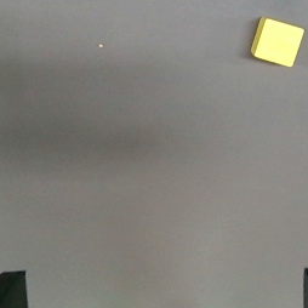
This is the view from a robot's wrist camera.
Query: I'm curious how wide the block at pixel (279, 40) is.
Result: 5.8 cm.
